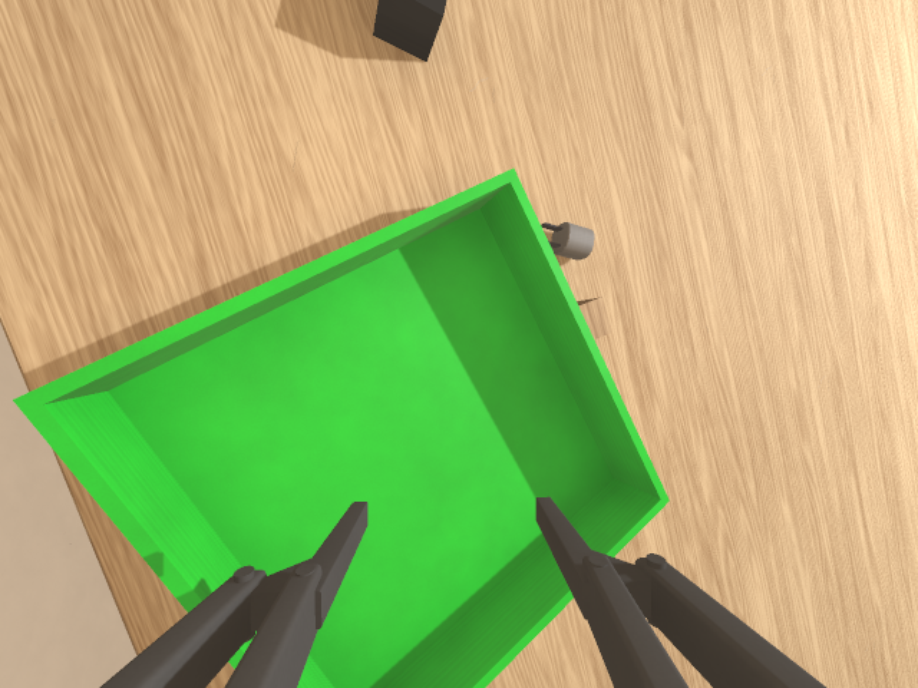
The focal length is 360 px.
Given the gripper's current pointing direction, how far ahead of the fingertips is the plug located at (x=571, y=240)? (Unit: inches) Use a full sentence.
Projected onto the approach axis, the distance from the fingertips to the plug located at (x=571, y=240) comes to 4.7 inches.
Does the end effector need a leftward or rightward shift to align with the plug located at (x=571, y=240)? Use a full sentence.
The plug located at (x=571, y=240) lies to the gripper's right.
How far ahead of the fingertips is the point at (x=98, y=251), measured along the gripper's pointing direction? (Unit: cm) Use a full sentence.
Projected onto the approach axis, the distance from the fingertips to the point at (x=98, y=251) comes to 5.0 centimeters.
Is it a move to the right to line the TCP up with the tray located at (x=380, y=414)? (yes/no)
no
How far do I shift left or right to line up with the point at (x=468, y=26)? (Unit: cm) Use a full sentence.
The horizontal offset in the image from the tool tip to the point at (x=468, y=26) is 1.2 centimeters right.
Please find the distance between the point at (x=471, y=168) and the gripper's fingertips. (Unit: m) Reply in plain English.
Straight-line range from the fingertips to the point at (x=471, y=168): 0.223 meters.
